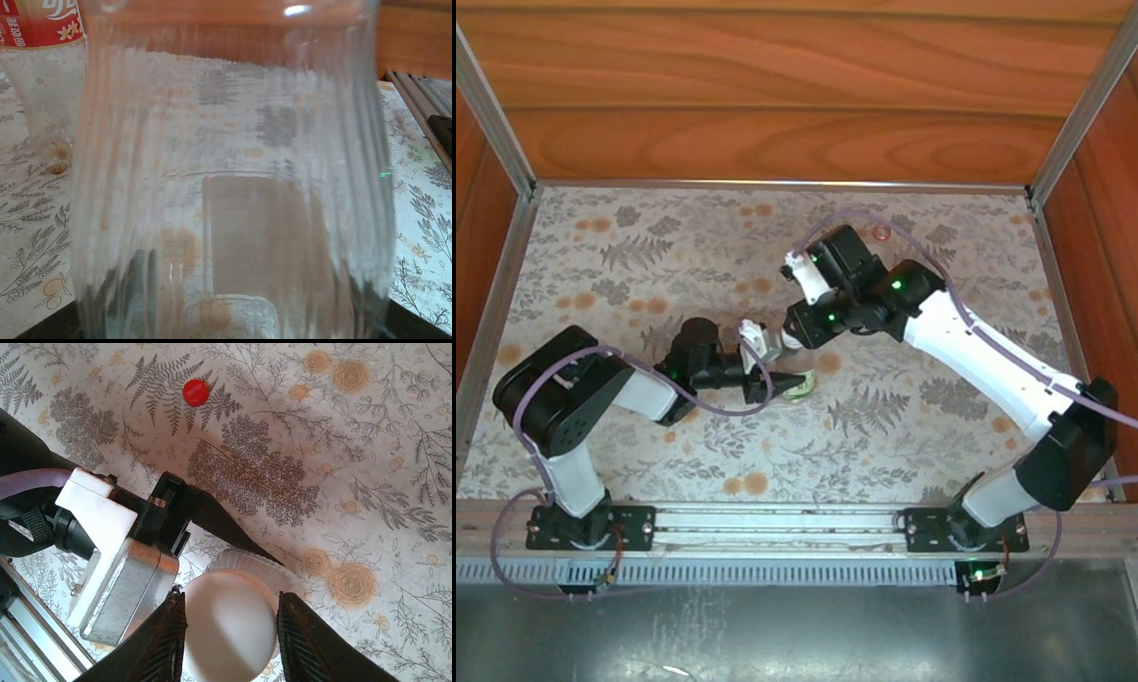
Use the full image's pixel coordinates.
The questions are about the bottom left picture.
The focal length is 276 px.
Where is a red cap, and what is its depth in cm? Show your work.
Pixel: (195, 392)
Edge pixels: (181, 392), (209, 392)
Size in pixels = 209 - 181 = 28 px
Real size ≈ 3.3 cm
Depth = focal length · real size / size in pixels = 276 · 3.3 / 28 = 32.5 cm
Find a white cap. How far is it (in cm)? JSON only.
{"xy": [229, 619], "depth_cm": 10.1}
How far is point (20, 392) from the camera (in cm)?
39.5
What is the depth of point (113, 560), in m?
0.12
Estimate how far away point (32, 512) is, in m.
0.16
